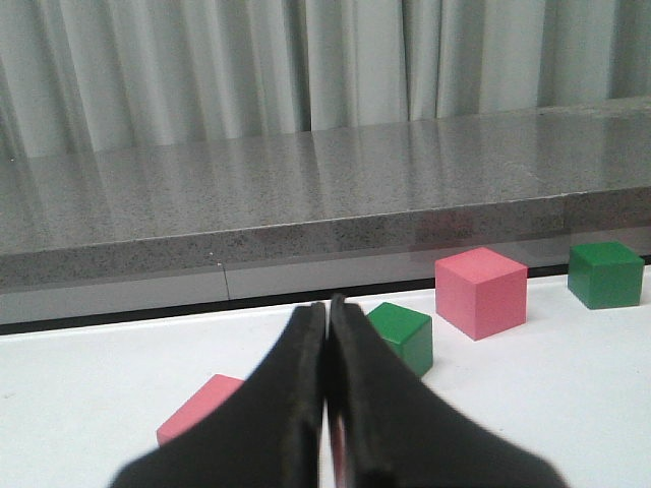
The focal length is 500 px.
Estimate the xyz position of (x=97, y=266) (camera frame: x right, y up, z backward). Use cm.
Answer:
(-24.5, -4.6, -54.0)

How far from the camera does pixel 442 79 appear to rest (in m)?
1.07

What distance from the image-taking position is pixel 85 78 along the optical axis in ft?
3.40

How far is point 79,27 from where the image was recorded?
1.01 m

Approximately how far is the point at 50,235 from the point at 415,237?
41.1 cm

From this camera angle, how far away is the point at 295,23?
102.8cm

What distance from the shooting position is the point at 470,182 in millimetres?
604

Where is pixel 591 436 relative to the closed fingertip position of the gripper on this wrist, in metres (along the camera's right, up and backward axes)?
(0.181, -0.112, -0.229)

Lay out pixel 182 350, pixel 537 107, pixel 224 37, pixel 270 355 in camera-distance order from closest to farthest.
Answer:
1. pixel 270 355
2. pixel 182 350
3. pixel 224 37
4. pixel 537 107

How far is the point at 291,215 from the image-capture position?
1.833ft

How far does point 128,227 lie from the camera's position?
574mm

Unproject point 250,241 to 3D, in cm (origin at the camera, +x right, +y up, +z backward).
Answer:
(-8.1, -1.9, -53.6)

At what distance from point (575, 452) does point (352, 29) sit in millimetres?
902

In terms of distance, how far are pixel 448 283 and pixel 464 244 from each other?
8.1 cm

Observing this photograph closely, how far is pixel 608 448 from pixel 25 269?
554 mm

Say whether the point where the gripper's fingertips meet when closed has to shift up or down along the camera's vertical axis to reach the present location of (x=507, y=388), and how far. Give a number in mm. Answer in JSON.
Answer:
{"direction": "down", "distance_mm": 97}

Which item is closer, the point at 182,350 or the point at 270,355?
the point at 270,355

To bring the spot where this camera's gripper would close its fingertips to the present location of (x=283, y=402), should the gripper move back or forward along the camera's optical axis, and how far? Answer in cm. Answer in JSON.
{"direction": "back", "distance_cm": 4.4}

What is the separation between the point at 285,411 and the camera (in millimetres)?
69

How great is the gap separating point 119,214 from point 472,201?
1.396 feet

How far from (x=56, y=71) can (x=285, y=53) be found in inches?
19.36

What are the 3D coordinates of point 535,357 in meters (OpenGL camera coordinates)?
(0.178, -0.114, -0.431)

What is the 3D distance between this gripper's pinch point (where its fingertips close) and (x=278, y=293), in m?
0.46

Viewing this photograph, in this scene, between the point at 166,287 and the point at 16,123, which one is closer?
the point at 166,287

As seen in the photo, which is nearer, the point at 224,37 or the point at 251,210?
the point at 251,210

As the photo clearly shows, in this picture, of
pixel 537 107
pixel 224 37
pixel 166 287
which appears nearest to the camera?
pixel 166 287

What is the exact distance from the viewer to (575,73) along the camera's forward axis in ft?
3.71
